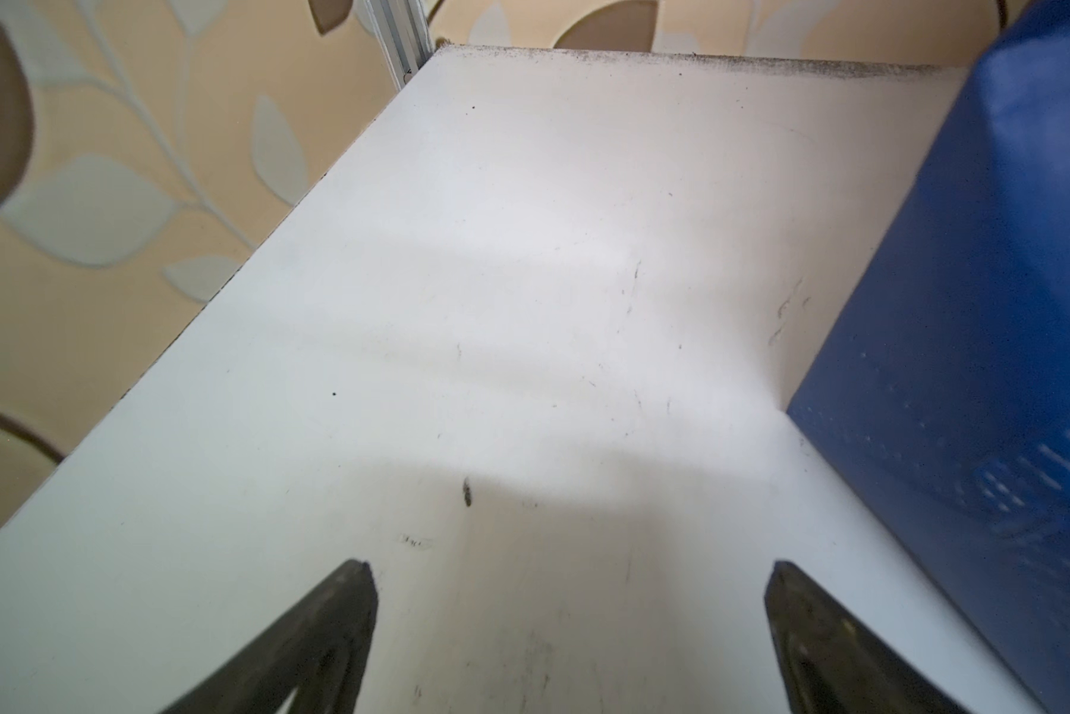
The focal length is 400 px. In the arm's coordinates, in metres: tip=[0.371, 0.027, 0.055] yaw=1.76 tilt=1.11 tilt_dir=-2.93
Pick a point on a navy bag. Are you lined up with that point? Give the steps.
Navy bag: at (969, 397)
Where the gripper would land if lowered straight down: (574, 607)
Error right in the image ≈ 0.087 m
Error up in the image ≈ 0.027 m
Image right, in the arm's axes = (cos(yaw), sin(yaw)) = (cos(1.76), sin(1.76)) = (-0.188, 0.982)
Image up, in the arm's axes = (-sin(yaw), cos(yaw)) = (-0.982, -0.188)
Move = error right × image right + error up × image up = 0.087 × (-0.188, 0.982) + 0.027 × (-0.982, -0.188) = (-0.043, 0.080) m
New position = tip + move = (0.371, 0.027) + (-0.043, 0.080) = (0.328, 0.107) m
Distance to move = √((-0.043)² + 0.080²) = 0.091 m
Lined up (within 0.02 m)? 0.091 ≥ 0.02, so no
